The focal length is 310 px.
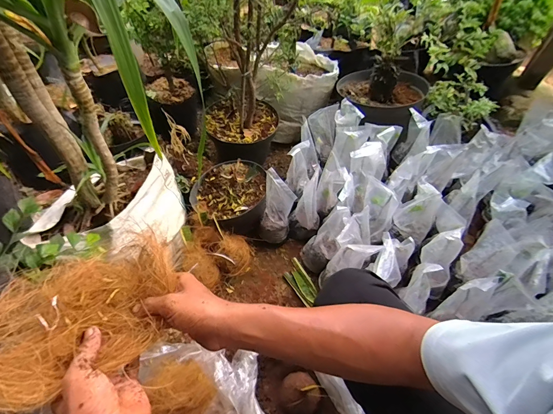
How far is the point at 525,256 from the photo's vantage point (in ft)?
2.57

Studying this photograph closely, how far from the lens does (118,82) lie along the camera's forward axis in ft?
3.91

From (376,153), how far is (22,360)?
34.44 inches

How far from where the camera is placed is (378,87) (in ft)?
3.75

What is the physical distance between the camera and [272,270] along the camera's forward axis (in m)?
0.91

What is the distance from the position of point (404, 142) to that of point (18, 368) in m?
1.19

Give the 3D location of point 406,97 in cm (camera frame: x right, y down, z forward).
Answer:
(51.1, -42.9, 121.0)

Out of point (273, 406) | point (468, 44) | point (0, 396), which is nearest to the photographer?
point (0, 396)

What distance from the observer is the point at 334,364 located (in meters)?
0.34

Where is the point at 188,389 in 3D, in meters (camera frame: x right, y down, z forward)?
(-0.166, 0.347, 0.586)

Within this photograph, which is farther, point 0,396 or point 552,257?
point 552,257

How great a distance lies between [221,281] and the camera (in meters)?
0.88

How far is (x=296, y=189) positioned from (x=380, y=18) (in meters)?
0.85

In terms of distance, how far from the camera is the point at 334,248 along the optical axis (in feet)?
2.78

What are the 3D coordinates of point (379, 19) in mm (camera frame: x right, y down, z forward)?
(418, -764, 1256)

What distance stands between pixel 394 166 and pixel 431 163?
0.18 m

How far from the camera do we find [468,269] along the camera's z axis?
2.678ft

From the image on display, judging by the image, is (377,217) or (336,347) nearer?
(336,347)

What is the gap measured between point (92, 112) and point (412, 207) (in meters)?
0.76

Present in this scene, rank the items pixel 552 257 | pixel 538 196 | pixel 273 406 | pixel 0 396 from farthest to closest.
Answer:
pixel 538 196 > pixel 552 257 > pixel 273 406 > pixel 0 396

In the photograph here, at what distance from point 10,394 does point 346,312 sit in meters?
0.33

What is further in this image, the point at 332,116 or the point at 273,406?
the point at 332,116

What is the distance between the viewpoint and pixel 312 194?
86.2cm
